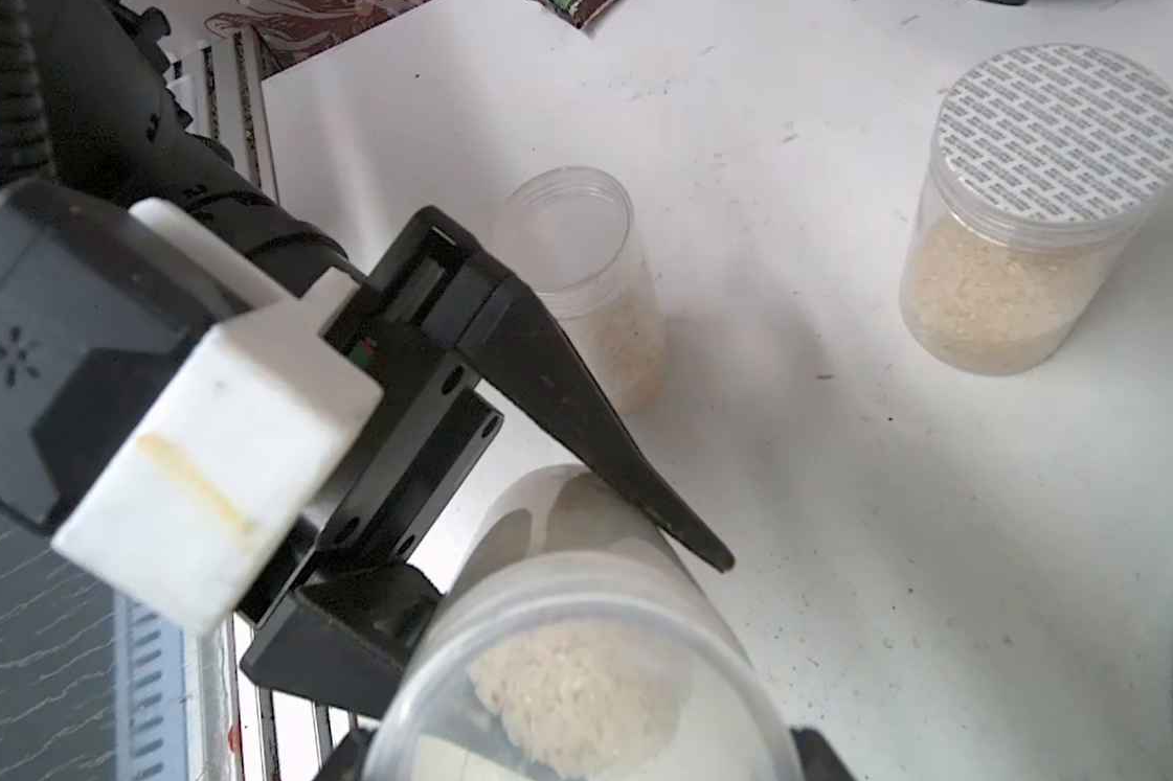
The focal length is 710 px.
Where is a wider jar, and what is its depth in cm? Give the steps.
Position in the image: (1059, 143)
Endpoints: (932, 145), (1116, 259)
Size in the image = √((1116 - 932)² + (259 - 145)²) = 216 px
Actual size ≈ 8.2 cm
Distance from the camera = focal length × actual size / size in the image = 710 × 8.2 / 216 = 27.0 cm
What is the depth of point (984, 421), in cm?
34.8
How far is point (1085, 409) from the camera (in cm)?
33.9
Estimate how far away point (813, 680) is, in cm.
31.7
